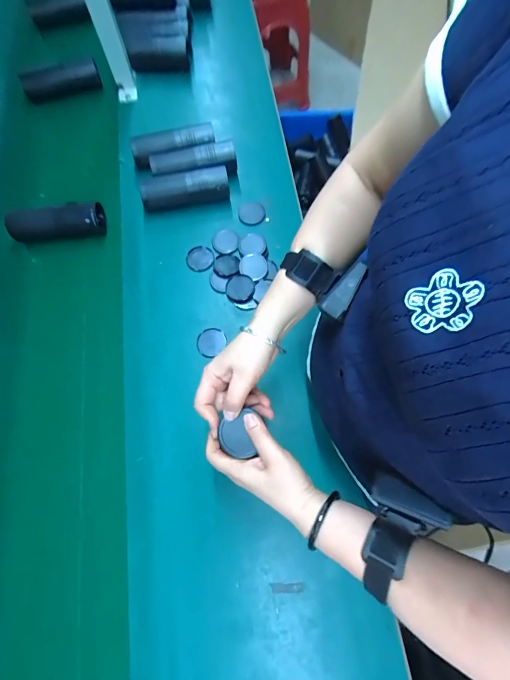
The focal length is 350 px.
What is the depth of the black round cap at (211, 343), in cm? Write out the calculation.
Edges: (211, 327), (211, 358)
Real span ~ 5.1 cm
Span in the image = 358 - 327 = 31 px
Depth = focal length * real span / span in the image = 350 * 5.1 / 31 = 57.6 cm
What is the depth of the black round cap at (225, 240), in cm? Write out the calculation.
Edges: (212, 241), (238, 241)
Real span ~ 4.9 cm
Span in the image = 238 - 212 = 26 px
Depth = focal length * real span / span in the image = 350 * 4.9 / 26 = 66.0 cm
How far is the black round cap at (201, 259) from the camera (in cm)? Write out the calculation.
Edges: (185, 259), (214, 259)
Real span ~ 5.2 cm
Span in the image = 214 - 185 = 29 px
Depth = focal length * real span / span in the image = 350 * 5.2 / 29 = 62.8 cm
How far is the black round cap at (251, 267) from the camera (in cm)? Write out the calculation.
Edges: (239, 267), (267, 267)
Real span ~ 5.1 cm
Span in the image = 267 - 239 = 28 px
Depth = focal length * real span / span in the image = 350 * 5.1 / 28 = 63.7 cm
